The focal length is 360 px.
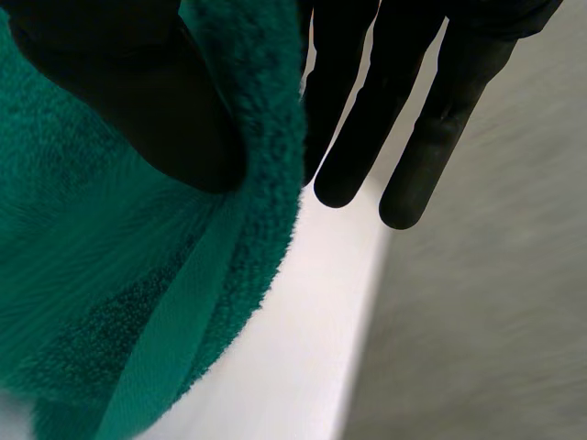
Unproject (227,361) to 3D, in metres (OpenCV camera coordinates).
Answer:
(-0.049, 0.113, 0.282)

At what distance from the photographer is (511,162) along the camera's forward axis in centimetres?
59.0

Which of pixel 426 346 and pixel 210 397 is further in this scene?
pixel 426 346

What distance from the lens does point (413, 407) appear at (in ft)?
3.169

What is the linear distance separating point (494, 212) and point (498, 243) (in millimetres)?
66

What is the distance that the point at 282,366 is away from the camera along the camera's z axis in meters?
0.316

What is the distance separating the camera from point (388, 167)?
66.9 cm

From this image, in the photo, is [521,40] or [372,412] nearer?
[521,40]

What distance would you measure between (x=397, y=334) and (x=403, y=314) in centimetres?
6.5

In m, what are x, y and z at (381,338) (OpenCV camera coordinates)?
(0.223, 0.299, 0.884)

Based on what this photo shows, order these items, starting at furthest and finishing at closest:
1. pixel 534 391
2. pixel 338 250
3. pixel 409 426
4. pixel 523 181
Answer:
pixel 409 426 > pixel 534 391 > pixel 523 181 > pixel 338 250

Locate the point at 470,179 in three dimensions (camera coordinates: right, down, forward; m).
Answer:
(0.315, -0.066, 0.626)

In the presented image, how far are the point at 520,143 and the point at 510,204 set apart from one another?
0.362 ft

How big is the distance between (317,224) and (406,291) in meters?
0.418

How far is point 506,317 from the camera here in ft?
2.403

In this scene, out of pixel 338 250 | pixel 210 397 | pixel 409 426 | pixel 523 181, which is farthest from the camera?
pixel 409 426

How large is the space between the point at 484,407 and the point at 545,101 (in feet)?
2.400

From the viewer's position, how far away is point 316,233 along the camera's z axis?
0.454 metres

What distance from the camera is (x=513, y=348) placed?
2.507 feet

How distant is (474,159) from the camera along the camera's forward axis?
1.998 feet

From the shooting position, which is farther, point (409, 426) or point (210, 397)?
point (409, 426)

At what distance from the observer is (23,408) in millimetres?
188

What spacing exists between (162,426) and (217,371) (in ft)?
0.177
